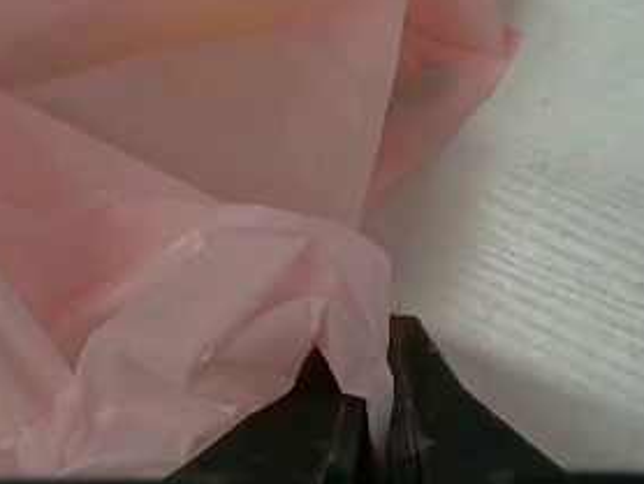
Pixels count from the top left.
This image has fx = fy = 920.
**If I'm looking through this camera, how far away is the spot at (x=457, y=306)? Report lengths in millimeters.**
248 mm

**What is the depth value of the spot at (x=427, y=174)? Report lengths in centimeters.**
25.9 cm

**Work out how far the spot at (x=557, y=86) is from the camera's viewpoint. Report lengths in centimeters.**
24.7 cm

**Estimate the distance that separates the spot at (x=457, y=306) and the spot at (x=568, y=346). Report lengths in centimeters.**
3.2 cm

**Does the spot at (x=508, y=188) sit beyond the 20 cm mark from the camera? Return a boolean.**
true

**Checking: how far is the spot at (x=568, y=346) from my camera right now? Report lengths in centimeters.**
23.3 cm

